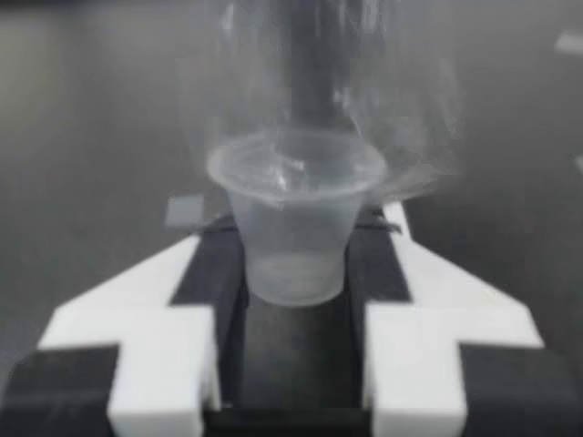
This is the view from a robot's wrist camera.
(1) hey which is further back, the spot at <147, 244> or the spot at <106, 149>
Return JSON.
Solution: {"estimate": "spot at <106, 149>"}
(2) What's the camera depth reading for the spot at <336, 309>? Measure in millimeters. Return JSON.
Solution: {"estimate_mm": 241}
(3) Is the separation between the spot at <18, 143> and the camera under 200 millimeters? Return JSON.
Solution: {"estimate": false}
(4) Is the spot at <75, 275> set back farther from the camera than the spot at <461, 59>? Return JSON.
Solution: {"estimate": false}
